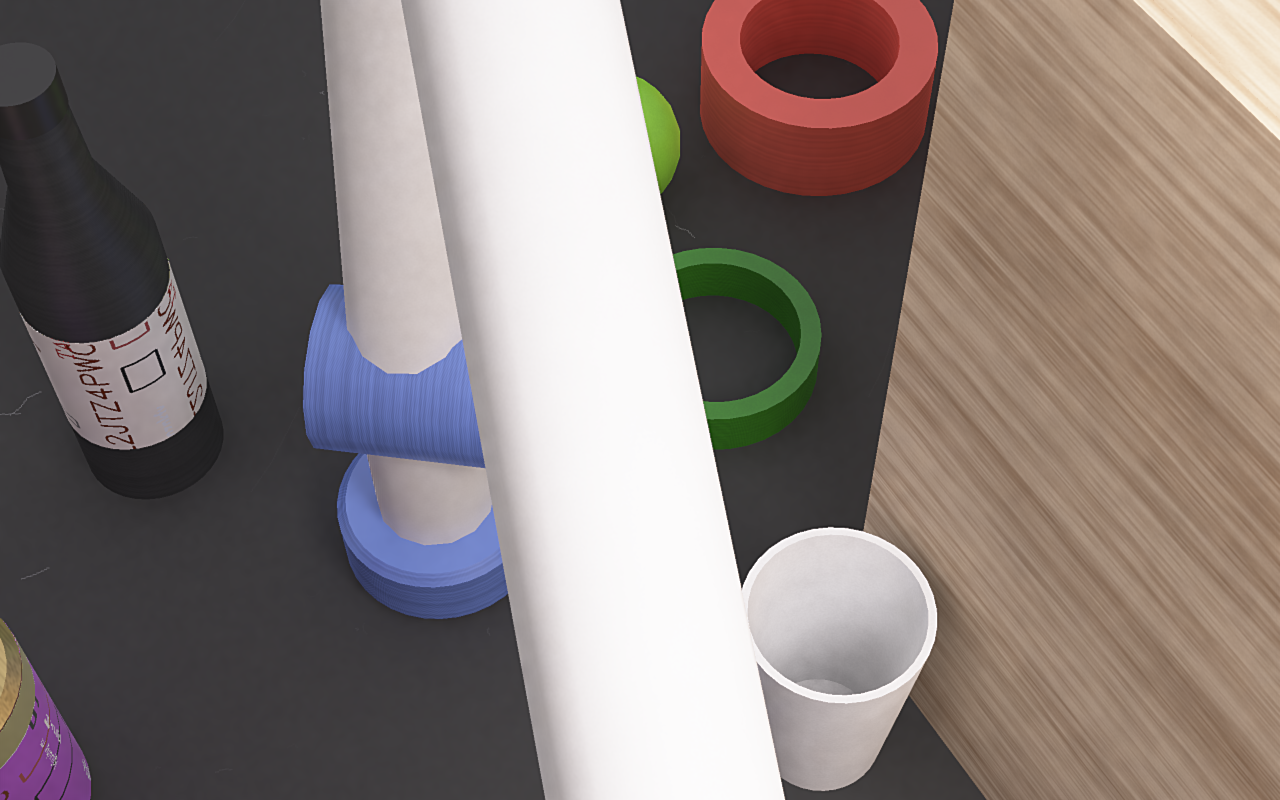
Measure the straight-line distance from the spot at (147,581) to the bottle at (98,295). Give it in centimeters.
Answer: 15 centimetres
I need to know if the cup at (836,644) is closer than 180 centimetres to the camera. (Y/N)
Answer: Y
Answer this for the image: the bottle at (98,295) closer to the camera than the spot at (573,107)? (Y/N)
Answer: N
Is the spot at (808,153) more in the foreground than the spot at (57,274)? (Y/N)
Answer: N
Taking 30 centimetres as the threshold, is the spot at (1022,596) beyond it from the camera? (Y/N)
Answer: Y
